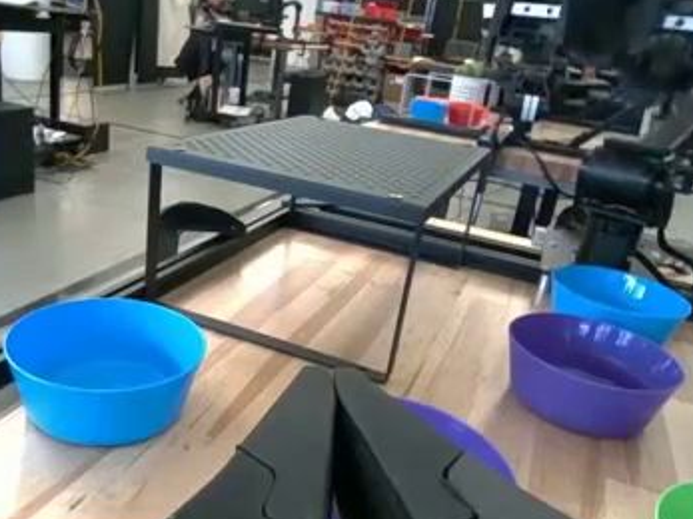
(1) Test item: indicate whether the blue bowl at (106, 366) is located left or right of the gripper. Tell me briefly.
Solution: Left.
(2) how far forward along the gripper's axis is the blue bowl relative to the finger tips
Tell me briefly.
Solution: 29.0cm along the approach axis.
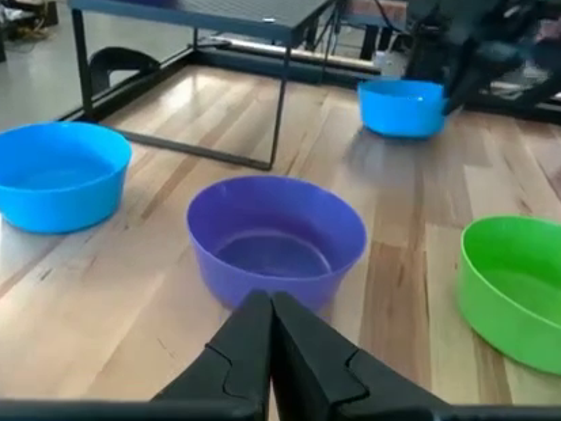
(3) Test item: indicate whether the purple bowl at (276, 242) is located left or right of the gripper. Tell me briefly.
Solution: Right.
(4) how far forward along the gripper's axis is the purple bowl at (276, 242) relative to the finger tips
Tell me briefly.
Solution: 22.0cm along the approach axis.
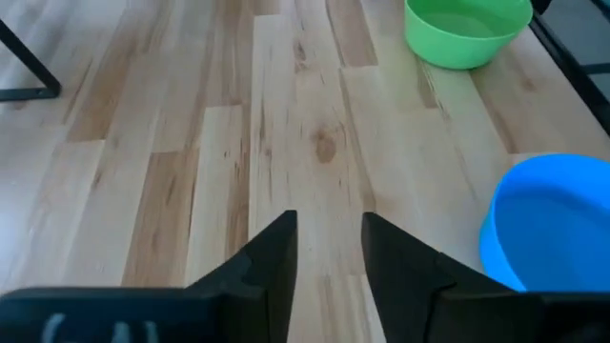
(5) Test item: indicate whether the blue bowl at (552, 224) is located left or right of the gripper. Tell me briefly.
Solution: Right.
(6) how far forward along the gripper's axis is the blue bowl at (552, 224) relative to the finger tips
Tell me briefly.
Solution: 10.3cm along the approach axis.
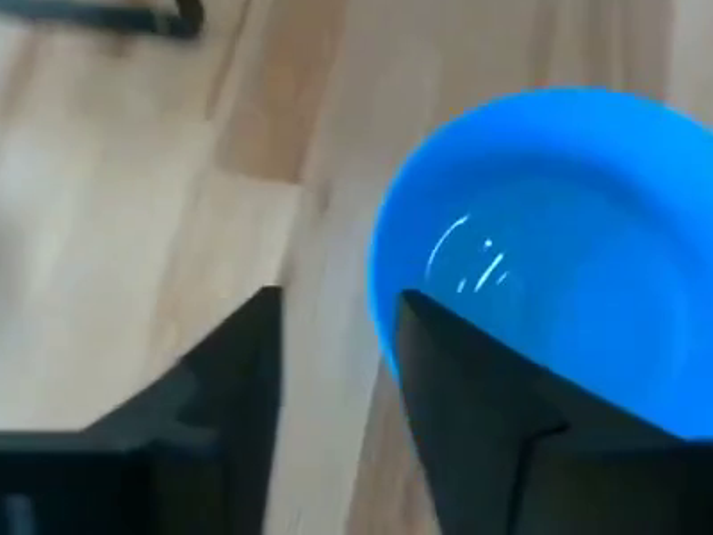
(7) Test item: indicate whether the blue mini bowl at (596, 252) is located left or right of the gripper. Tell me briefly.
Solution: Right.
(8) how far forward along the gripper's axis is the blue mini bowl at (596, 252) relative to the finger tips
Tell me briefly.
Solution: 8.4cm along the approach axis.
